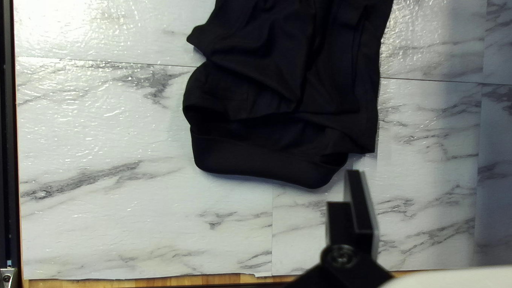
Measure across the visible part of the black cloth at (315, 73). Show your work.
Actual size ≈ 23.0 cm
Edge pixels: (205, 56), (378, 84)
Size in pixels = √((378 − 205)² + (84 − 56)²) = 175 px
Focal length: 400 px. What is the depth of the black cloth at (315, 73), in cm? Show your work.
Depth = focal length × actual size ÷ size in pixels = 400 × 23.0 ÷ 175 = 52.6 cm
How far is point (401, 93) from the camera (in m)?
0.56
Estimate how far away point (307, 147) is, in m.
0.53
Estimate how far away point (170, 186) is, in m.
0.51
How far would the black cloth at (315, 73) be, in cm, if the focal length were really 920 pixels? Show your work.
Depth = focal length × actual size ÷ size in pixels = 920 × 23.0 ÷ 175 = 120.9 cm
